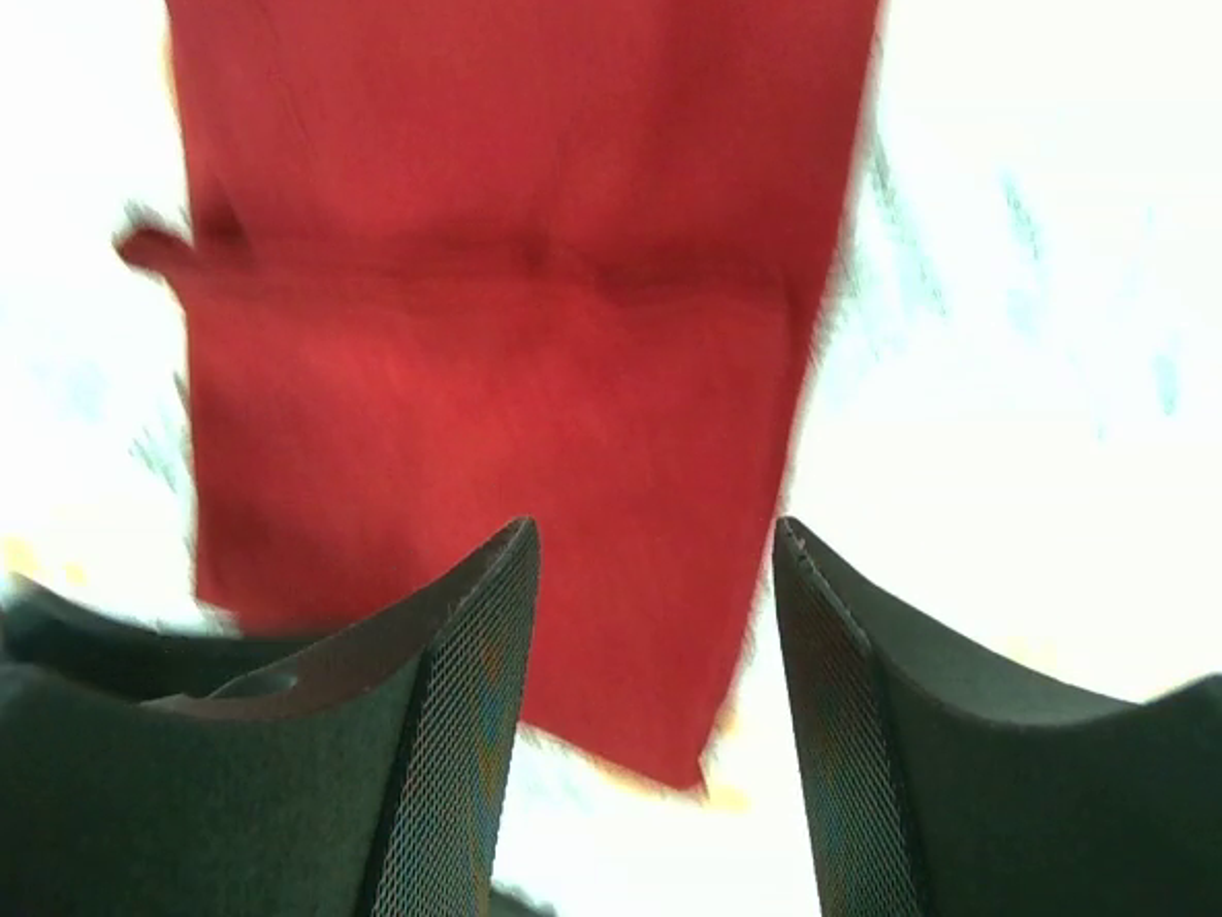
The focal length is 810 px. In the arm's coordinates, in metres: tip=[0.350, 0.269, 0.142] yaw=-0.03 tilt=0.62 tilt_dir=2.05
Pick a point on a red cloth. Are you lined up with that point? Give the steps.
Red cloth: pixel (517, 174)
Going straight down, the gripper lands at: (782, 373)
Offset right in the picture ≈ -0.086 m
Offset up in the picture ≈ 0.059 m
Picture right, in the arm's axes = (cos(yaw), sin(yaw)) = (cos(-0.03), sin(-0.03)) = (1.000, -0.030)
Picture up, in the arm's axes = (-sin(yaw), cos(yaw)) = (0.030, 1.000)
Move = offset right × picture right + offset up × picture up = -0.086 × (1.000, -0.030) + 0.059 × (0.030, 1.000) = (-0.084, 0.062) m
Goal = tip + move = (0.350, 0.269) + (-0.084, 0.062) = (0.266, 0.331) m
Distance to move = √((-0.084)² + 0.062²) = 0.104 m
Lined up (within 0.02 m)? 0.104 ≥ 0.02, so no
